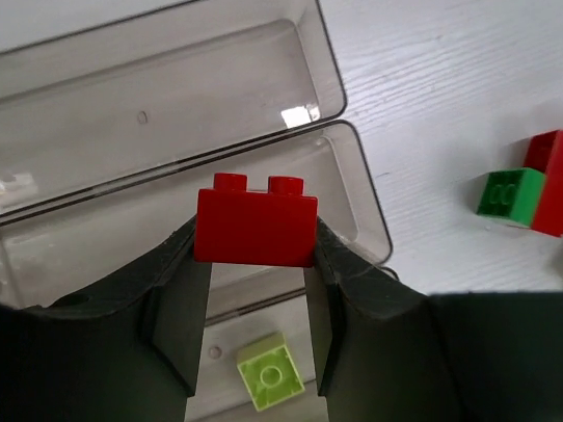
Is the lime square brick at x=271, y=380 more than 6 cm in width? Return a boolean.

false

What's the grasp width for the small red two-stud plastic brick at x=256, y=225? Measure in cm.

approximately 2.1 cm

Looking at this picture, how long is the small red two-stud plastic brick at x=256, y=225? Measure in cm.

approximately 3.5 cm

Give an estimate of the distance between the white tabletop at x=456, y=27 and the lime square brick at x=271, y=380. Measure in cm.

approximately 25.8 cm

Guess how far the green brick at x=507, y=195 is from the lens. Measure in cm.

approximately 24.4 cm

